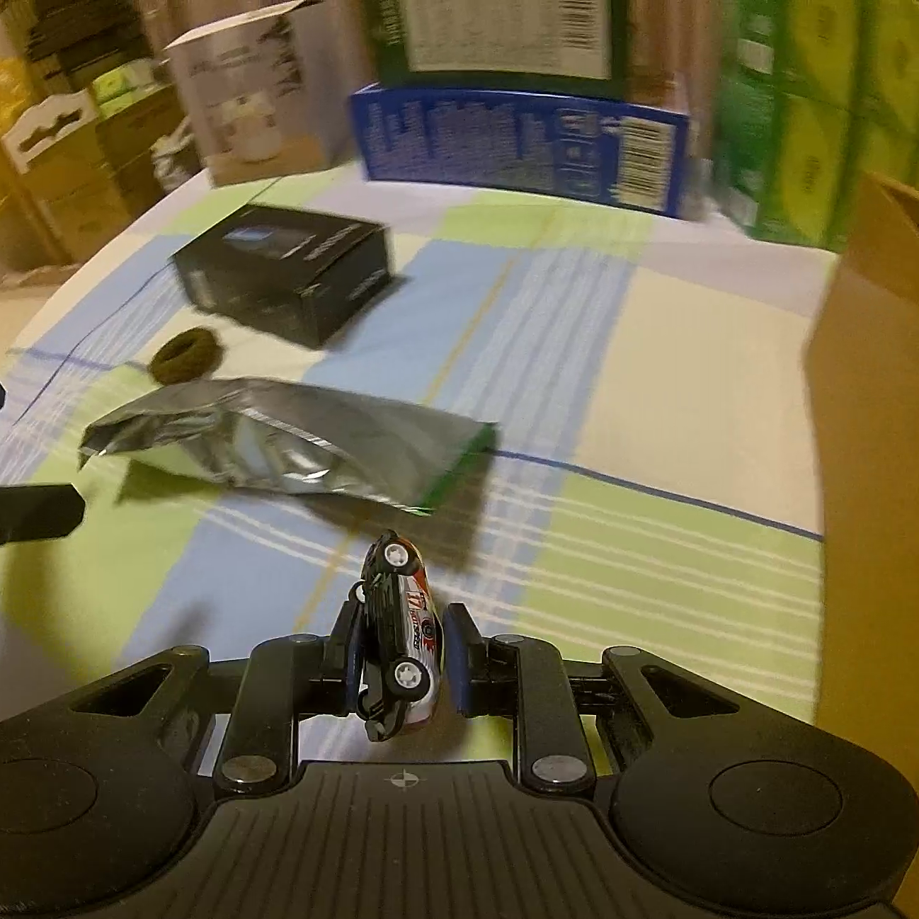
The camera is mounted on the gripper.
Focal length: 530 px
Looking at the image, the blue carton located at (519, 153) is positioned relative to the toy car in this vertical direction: up.
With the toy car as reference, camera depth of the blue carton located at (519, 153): farther.
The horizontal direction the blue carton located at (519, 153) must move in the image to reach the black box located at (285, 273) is left.
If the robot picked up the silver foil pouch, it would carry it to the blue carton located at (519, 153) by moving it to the right in the frame.
